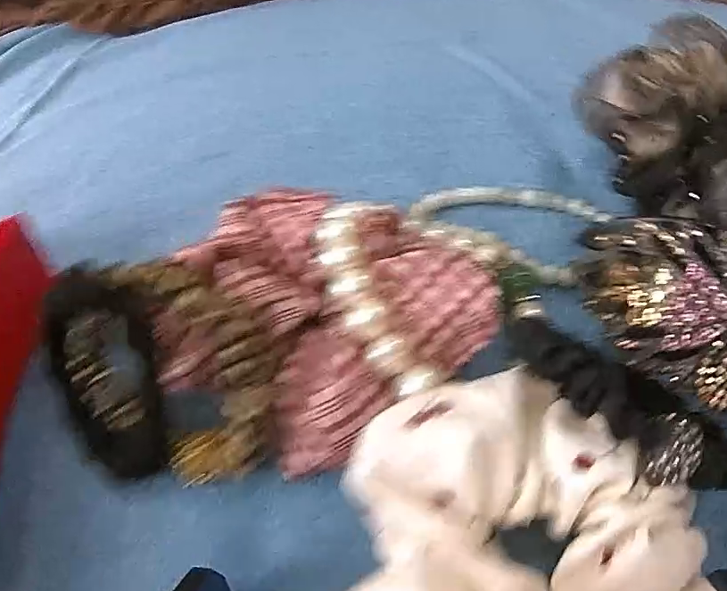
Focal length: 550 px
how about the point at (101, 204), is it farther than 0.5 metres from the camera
No.

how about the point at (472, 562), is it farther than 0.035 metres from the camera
Yes.

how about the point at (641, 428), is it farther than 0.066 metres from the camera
Yes.

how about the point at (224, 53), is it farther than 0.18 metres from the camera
Yes.

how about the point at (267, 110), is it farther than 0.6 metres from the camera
No.

